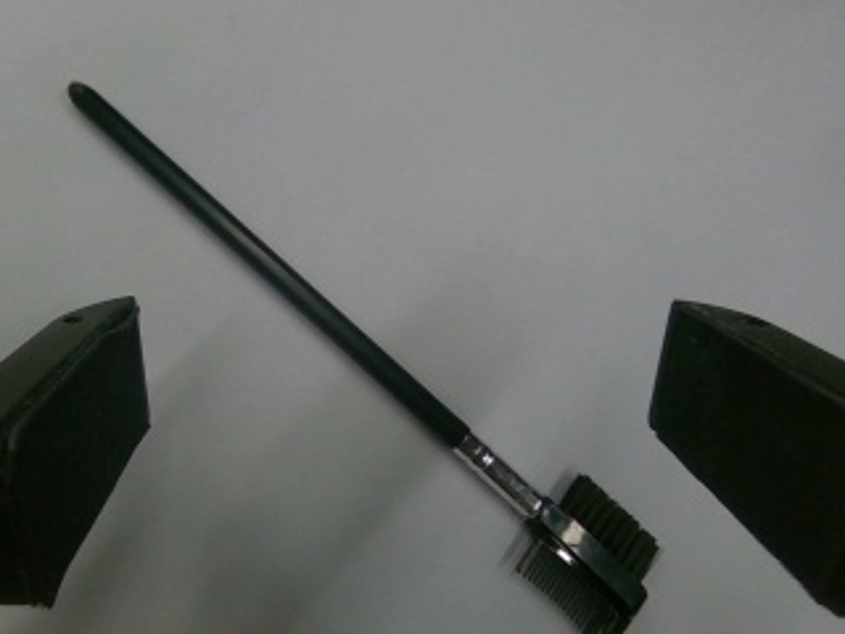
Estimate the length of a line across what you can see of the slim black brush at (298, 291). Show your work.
Physical span ~ 16.0 cm
Edge pixels: (73, 84), (639, 604)
Span in pixels = sqrt((639 - 73)**2 + (604 - 84)**2) = 769 px
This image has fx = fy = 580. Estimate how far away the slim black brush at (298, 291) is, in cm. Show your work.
Distance = focal length * physical span / span in pixels = 580 * 16.0 / 769 = 12.1 cm
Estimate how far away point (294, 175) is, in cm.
13.3
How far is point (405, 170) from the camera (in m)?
0.138
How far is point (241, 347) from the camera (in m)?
0.120
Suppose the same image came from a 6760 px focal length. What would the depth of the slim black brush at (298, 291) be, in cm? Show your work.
Distance = focal length * physical span / span in pixels = 6760 * 16.0 / 769 = 140.7 cm
